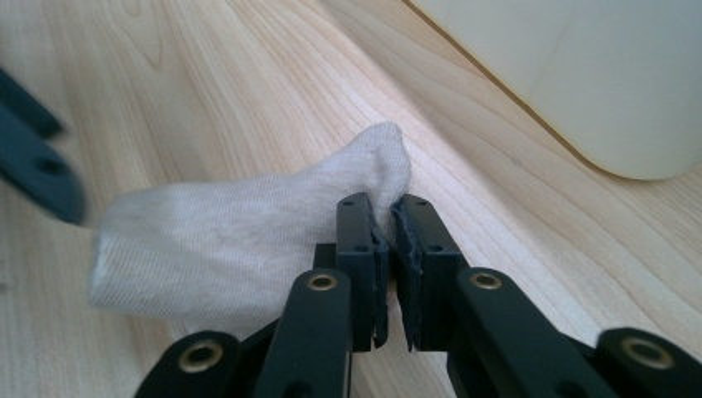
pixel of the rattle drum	Can't see any rattle drum.
depth reading for the point at x=492, y=93 (mm)	164
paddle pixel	Not visible.
distance camera to the small cream sock at pixel x=249, y=241 (mm)	91
line length the point at x=636, y=322 to the point at x=386, y=111 (mm)	117
